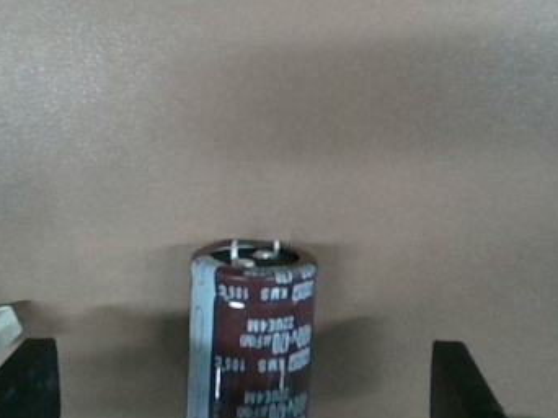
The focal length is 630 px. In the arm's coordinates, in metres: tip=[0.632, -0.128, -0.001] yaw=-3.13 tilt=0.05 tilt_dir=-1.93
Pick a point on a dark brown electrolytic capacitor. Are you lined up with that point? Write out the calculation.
Dark brown electrolytic capacitor: at (252, 360)
Spot straight below the gripper: (244, 375)
Error right in the image ≈ 0.003 m
Error up in the image ≈ 0.014 m
Image right, in the arm's axes = (cos(yaw), sin(yaw)) = (cos(-3.13), sin(-3.13)) = (-1.000, -0.012)
Image up, in the arm's axes = (-sin(yaw), cos(yaw)) = (0.012, -1.000)
Move = error right × image right + error up × image up = 0.003 × (-1.000, -0.012) + 0.014 × (0.012, -1.000) = (-0.003, -0.014) m
New position = tip + move = (0.632, -0.128) + (-0.003, -0.014) = (0.629, -0.142) m
Length of the move = √((-0.003)² + (-0.014)²) = 0.014 m
Lined up (within 0.02 m)? 0.014 < 0.02, so yes
